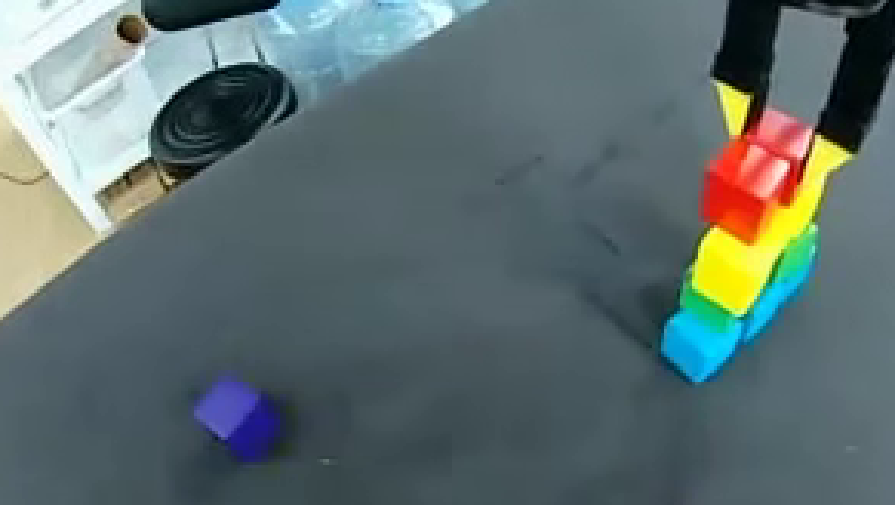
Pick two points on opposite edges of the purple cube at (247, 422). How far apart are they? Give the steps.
Actual size: about 4.5 cm
Opposite edges: (209, 389), (271, 444)
Apparent size = sqrt((271 - 209)^2 + (444 - 389)^2) = 83 px
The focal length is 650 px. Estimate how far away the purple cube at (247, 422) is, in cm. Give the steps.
Distance = focal length * actual size / apparent size = 650 * 4.5 / 83 = 35.2 cm
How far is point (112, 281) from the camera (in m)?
0.447
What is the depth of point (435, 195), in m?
0.430
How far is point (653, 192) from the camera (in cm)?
39.3
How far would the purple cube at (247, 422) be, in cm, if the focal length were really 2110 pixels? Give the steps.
Distance = focal length * actual size / apparent size = 2110 * 4.5 / 83 = 114.4 cm
